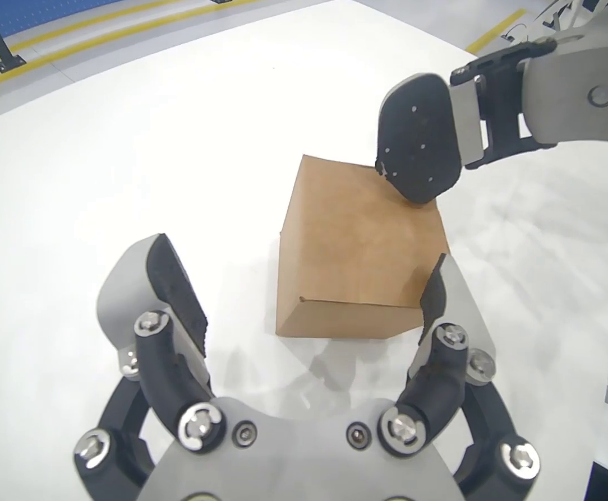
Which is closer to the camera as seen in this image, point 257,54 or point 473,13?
point 257,54

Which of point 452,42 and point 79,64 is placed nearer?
point 79,64

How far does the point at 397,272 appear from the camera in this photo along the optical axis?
130mm

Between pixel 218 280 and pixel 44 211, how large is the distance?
0.159m

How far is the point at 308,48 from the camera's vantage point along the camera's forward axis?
397mm

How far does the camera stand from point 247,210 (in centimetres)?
23.2

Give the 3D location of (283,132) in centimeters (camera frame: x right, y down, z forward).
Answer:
(-2.2, -12.9, 29.1)

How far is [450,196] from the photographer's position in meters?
0.274

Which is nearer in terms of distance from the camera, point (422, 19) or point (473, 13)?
point (422, 19)

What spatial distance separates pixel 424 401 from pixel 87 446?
0.285 feet

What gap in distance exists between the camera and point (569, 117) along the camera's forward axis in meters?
0.103

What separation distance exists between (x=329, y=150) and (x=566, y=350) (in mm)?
275

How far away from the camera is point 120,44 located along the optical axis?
59.27 inches

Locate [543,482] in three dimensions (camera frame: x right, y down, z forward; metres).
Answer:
(0.154, 0.150, 0.155)

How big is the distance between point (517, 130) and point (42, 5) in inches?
91.71

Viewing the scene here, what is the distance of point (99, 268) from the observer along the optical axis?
189 millimetres

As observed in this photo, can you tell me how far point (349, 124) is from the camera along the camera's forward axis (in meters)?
0.313
